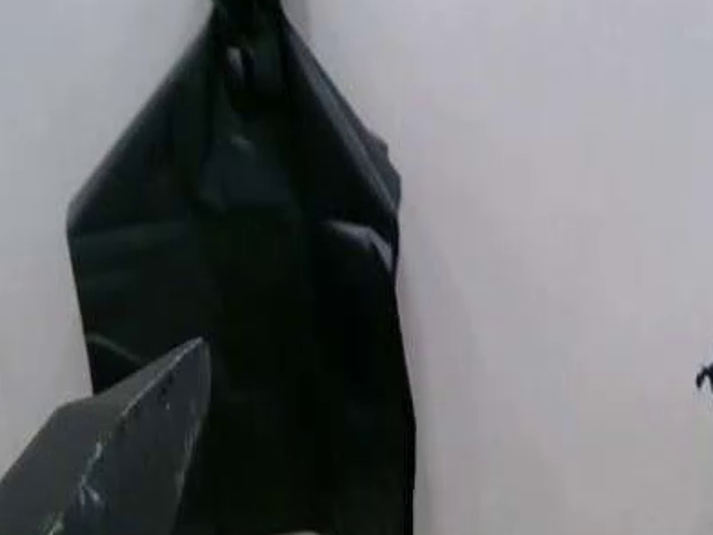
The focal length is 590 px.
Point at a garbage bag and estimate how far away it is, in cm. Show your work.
Pixel: (233, 224)
Opposite edges: (73, 268), (396, 247)
Apparent span = √((396 - 73)² + (268 - 247)²) = 324 px
Real span ≈ 25.3 cm
Depth = focal length · real span / apparent span = 590 · 25.3 / 324 = 46.1 cm
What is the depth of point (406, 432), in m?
0.458
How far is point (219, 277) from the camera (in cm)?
49.4
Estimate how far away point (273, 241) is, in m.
0.498
